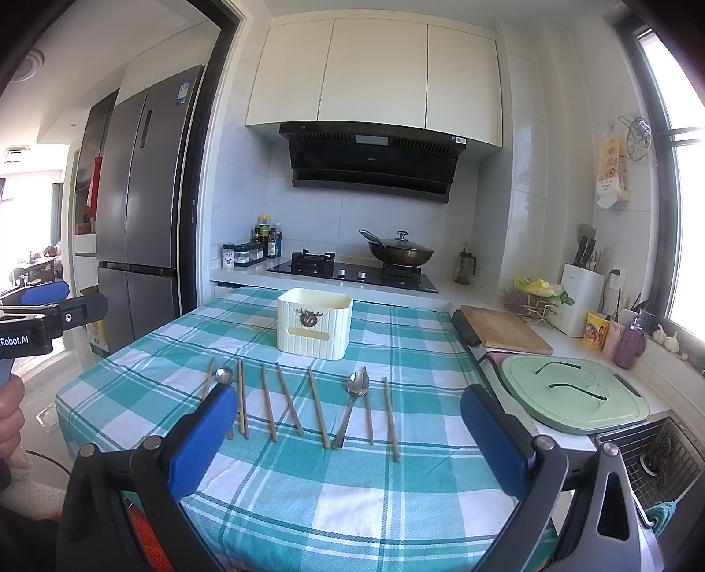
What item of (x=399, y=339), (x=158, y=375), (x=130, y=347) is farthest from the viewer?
(x=399, y=339)

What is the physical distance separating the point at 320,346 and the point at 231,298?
20.06 inches

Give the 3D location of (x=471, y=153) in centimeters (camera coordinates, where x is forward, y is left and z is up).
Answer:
(116.4, -65.5, 79.8)

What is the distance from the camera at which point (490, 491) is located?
0.864 ft

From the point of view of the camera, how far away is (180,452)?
2.56 inches

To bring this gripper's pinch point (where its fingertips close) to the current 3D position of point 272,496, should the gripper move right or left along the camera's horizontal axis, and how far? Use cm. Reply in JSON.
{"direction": "left", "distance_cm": 9.0}

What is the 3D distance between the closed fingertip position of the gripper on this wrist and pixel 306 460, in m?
0.26

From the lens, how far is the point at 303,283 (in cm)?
104.6

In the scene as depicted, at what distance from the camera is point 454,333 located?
817mm

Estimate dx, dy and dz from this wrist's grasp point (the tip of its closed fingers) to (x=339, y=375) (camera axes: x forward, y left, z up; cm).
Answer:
(41.5, 1.7, -11.0)

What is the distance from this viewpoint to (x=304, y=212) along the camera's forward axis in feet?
5.03

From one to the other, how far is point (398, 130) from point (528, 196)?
636mm

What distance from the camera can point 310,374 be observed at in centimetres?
52.9

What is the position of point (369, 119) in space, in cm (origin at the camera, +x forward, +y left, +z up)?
(100.3, -9.9, 83.0)

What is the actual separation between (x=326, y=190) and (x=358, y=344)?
111.4 cm

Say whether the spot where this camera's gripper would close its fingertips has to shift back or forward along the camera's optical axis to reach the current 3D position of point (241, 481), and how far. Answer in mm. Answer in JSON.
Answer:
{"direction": "forward", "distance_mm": 133}

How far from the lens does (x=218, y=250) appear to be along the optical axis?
1134mm

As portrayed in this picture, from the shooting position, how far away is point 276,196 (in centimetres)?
152.1

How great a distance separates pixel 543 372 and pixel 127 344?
6.441 ft

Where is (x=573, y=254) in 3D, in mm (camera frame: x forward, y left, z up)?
(769, -881, 195)

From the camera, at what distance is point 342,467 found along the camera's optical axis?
31.7 cm

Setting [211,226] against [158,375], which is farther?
[211,226]

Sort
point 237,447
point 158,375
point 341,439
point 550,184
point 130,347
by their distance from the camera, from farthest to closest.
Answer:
point 550,184 > point 130,347 > point 158,375 > point 341,439 > point 237,447

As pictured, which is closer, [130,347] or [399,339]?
[130,347]

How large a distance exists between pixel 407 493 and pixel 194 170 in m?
1.24

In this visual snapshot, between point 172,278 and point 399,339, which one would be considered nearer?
point 399,339

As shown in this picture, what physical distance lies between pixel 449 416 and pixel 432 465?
128mm
